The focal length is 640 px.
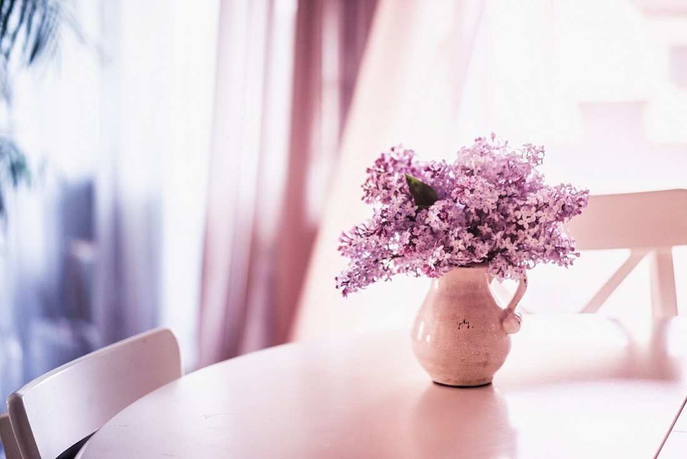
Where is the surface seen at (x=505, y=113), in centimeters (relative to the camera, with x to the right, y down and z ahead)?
(68, -48, 266)

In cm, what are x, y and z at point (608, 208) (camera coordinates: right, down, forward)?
(72, -6, 174)

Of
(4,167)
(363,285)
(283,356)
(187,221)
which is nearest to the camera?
(363,285)

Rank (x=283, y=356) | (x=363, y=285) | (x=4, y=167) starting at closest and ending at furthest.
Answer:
(x=363, y=285) < (x=283, y=356) < (x=4, y=167)

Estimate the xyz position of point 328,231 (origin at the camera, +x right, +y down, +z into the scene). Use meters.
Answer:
(-0.07, 0.01, 2.86)

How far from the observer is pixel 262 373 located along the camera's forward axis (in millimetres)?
1020

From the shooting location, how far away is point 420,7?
2742mm

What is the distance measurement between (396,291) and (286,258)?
20.0 inches

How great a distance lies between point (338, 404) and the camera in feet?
2.77

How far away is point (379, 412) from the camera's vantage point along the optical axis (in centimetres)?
80

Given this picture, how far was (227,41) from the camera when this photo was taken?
2.72 m

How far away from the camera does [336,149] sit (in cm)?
284

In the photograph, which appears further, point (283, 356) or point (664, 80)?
point (664, 80)

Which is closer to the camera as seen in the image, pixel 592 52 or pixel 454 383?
pixel 454 383

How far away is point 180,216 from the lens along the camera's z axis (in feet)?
8.92

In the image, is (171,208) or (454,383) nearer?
(454,383)

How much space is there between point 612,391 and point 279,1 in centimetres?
237

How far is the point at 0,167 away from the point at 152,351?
1.56 m

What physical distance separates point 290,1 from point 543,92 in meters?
1.16

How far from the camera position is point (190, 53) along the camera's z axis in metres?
2.73

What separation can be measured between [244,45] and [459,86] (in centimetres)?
94

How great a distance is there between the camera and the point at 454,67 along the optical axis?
268cm

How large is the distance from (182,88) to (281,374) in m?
2.00
